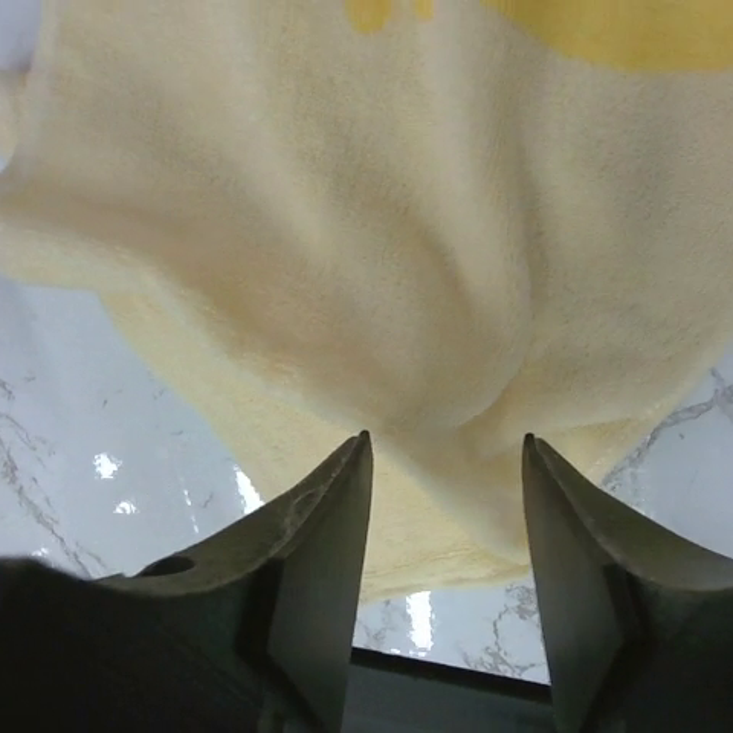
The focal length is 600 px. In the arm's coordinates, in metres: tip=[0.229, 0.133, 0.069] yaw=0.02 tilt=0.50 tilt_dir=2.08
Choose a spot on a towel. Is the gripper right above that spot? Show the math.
Towel: at (457, 228)
Going straight down, the gripper lands at: (490, 355)
Error right in the image ≈ -0.011 m
Error up in the image ≈ 0.043 m
Image right, in the arm's axes = (cos(yaw), sin(yaw)) = (cos(0.02), sin(0.02)) = (1.000, 0.020)
Image up, in the arm's axes = (-sin(yaw), cos(yaw)) = (-0.020, 1.000)
Move = error right * image right + error up * image up = -0.011 * (1.000, 0.020) + 0.043 * (-0.020, 1.000) = (-0.012, 0.043) m
Goal = tip + move = (0.229, 0.133) + (-0.012, 0.043) = (0.217, 0.176) m
Length of the move = sqrt((-0.012)^2 + 0.043^2) = 0.045 m
Lined up (within 0.02 m)? 0.045 >= 0.02, so no
